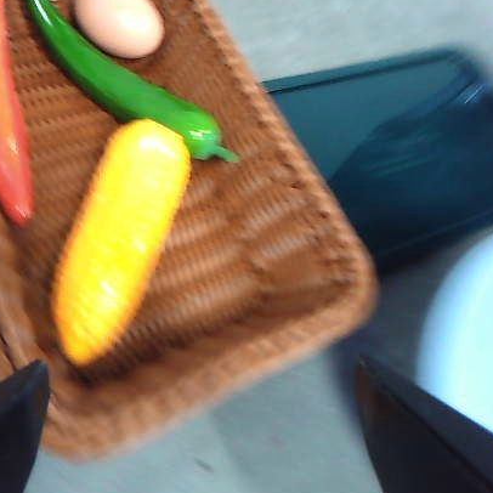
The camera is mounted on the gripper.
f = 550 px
Input: Before grasping the tan egg at (x=117, y=15), what lateral and vertical alignment move is needed? I need it in centimeters.
Output: Go 5.6 centimeters to the left and 8.2 centimeters up.
Input: Tell me whether the jaws would still fall short of the tan egg at (x=117, y=15) once pushed 40 centimeters along their axis. True or false?
Output: false
Input: Are the gripper and the corn at (x=109, y=258) aligned to within 3.8 centimeters? True or false?
Output: false
Input: How distant is the green pepper at (x=119, y=90) from the gripper fingertips? I need it in centimeters.
Output: About 25.6 centimeters from the green pepper at (x=119, y=90).
Input: sideways move needed to align with the brown wicker basket at (x=262, y=278)? I need it in centimeters.
Output: Approximately 3.6 centimeters to the right.
